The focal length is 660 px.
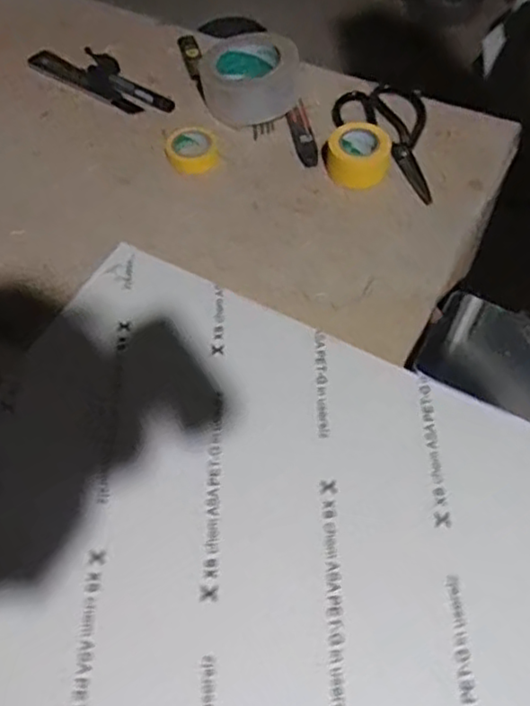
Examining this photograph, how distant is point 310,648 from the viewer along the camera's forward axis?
18.06 inches

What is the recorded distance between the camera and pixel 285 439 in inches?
21.19

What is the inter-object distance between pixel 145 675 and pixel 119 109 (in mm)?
632

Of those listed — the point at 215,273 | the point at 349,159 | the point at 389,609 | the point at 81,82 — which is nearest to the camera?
the point at 389,609

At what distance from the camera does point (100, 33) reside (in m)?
0.865

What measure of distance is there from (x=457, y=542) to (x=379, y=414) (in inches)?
4.62

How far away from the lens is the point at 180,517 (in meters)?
0.508

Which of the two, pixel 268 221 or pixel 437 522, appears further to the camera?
pixel 268 221

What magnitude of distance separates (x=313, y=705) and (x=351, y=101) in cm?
64.5

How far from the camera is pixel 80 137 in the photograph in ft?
2.560

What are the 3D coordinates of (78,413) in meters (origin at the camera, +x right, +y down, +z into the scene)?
(-0.158, 0.051, 0.558)

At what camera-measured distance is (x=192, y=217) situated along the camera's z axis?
2.240 feet

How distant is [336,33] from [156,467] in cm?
250.8

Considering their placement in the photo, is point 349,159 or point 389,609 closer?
point 389,609

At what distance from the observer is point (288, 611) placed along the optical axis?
47.2 centimetres

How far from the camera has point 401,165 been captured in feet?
2.360

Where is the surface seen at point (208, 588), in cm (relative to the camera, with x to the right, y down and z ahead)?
(-4.1, 17.4, 48.2)

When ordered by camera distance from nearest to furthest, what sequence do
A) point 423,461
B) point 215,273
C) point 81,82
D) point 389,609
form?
point 389,609, point 423,461, point 215,273, point 81,82

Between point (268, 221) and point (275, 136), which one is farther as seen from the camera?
point (275, 136)

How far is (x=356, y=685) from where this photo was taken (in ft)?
1.458

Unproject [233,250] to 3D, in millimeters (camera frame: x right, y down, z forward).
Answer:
(-32, -102, 662)

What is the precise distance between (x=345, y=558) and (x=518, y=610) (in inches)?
4.99

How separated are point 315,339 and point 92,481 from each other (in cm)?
22.6
